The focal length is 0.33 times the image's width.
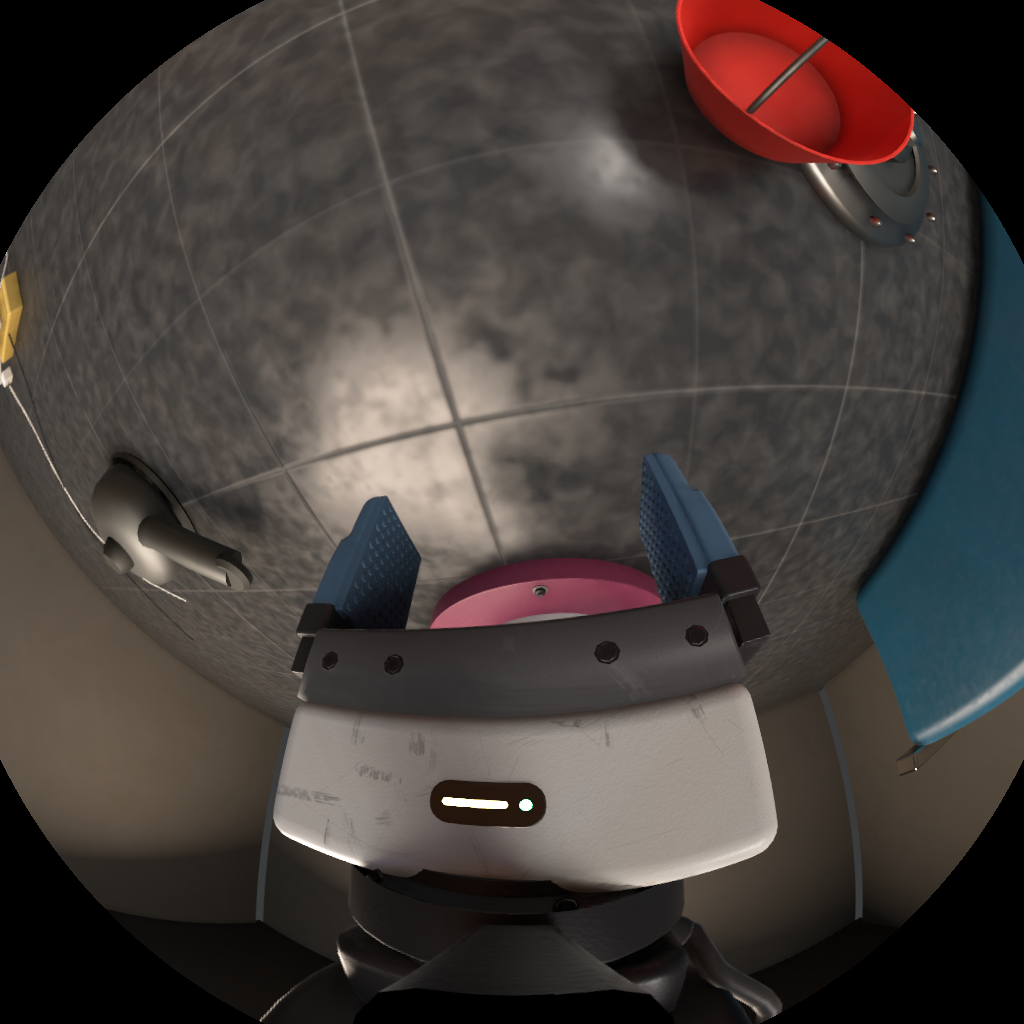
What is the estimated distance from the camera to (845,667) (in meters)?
1.531

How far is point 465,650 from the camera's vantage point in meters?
0.064

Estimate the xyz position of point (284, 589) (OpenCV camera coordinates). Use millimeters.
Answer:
(-545, 186, 682)

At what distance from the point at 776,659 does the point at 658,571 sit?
5.026 ft

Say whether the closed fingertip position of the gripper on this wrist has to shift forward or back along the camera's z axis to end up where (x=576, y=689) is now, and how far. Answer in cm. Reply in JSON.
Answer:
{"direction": "back", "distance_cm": 7.7}

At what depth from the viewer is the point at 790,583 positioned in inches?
25.94

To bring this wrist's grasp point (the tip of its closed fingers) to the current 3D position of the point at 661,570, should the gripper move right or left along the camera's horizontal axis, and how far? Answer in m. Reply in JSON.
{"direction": "right", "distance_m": 0.048}

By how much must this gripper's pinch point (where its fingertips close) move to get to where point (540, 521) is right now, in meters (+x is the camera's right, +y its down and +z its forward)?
(0.041, 0.014, 0.388)

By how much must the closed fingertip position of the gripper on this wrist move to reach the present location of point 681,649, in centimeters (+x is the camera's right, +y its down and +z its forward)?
(2.9, 2.5, -7.7)

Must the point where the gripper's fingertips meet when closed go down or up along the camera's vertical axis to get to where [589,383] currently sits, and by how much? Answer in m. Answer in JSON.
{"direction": "up", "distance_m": 0.150}

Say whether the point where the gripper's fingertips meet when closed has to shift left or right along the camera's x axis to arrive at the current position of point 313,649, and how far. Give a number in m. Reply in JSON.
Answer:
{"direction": "left", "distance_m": 0.051}

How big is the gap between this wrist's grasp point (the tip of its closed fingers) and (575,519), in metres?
0.396

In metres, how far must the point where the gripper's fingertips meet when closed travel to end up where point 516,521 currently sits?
0.389

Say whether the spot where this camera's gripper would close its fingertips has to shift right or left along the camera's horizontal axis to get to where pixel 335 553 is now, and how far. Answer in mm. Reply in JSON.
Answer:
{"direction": "left", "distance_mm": 62}

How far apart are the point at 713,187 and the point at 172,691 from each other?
3531 millimetres

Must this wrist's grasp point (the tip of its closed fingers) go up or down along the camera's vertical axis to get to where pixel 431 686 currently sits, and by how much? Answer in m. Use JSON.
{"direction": "down", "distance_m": 0.033}

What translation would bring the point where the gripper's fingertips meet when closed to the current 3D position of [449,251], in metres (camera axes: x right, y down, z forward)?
(-0.066, -0.264, 0.142)

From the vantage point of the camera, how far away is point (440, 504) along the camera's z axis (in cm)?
49.9

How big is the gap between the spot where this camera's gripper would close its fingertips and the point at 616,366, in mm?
304

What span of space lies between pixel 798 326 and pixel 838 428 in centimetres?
21.9
